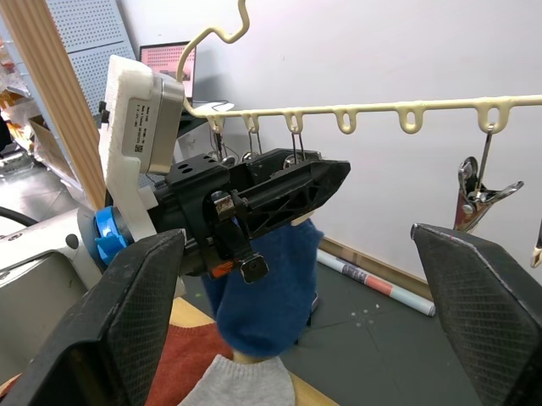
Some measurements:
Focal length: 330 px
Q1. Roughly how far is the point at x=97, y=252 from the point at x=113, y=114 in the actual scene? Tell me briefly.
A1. Roughly 6.9 centimeters in a straight line.

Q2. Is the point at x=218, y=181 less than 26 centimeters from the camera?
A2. Yep

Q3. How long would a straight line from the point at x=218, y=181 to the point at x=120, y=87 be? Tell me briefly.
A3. Just about 6.6 centimeters.

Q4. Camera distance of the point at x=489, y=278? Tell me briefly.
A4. Roughly 6.9 centimeters from the viewpoint.

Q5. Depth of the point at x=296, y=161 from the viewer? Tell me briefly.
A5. 20.7 centimeters or so.

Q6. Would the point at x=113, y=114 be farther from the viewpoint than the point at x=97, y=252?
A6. Nope

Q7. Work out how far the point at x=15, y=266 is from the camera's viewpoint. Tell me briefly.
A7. Roughly 14.6 centimeters.

